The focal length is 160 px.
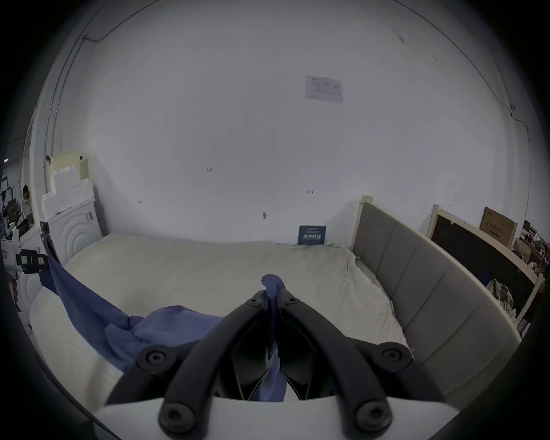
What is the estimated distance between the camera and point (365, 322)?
0.44 meters

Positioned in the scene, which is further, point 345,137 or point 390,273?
point 345,137

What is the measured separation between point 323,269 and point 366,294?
25.1cm

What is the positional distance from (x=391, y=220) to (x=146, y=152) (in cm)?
152.6

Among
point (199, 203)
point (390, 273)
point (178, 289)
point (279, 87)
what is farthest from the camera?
point (199, 203)

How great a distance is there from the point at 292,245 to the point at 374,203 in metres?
0.62

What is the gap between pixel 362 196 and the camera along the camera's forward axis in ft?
3.07

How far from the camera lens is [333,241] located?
1059 mm

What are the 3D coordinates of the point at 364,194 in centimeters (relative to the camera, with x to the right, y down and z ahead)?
(57.4, -16.5, 94.4)

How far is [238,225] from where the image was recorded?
3.371 feet

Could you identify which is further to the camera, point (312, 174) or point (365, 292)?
point (312, 174)

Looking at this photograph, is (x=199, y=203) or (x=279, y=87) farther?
(x=199, y=203)

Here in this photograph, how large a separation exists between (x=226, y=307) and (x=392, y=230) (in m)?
0.74

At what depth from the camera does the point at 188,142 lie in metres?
0.84

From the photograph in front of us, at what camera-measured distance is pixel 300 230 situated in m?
1.03

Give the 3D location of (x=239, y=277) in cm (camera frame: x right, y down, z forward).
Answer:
(-16.5, 26.2, 70.4)

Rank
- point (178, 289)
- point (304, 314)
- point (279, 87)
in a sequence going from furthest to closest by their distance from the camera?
point (279, 87), point (178, 289), point (304, 314)

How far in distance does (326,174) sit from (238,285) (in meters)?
0.77

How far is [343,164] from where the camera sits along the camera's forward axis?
2.897 ft

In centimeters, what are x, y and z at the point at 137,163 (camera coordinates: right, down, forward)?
(-102.4, -42.3, 87.2)

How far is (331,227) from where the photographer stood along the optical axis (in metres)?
1.03

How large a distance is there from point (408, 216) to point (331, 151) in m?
0.80

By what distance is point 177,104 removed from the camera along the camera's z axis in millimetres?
746
